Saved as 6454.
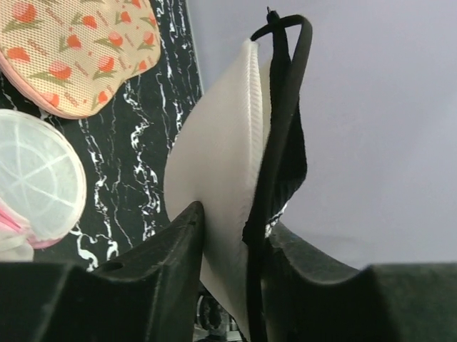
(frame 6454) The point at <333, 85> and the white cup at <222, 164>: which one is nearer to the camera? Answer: the white cup at <222, 164>
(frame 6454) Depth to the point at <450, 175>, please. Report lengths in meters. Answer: 0.575m
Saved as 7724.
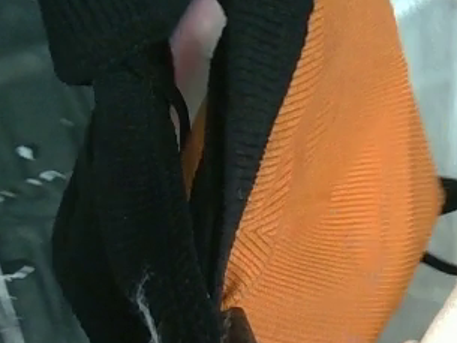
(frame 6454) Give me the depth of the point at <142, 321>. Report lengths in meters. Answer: 0.056m
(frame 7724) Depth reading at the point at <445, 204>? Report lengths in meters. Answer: 0.247m
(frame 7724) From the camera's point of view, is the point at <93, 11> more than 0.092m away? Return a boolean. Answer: true
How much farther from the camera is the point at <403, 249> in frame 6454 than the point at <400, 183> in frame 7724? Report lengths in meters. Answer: 0.449m
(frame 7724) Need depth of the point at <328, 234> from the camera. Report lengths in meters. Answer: 0.157m
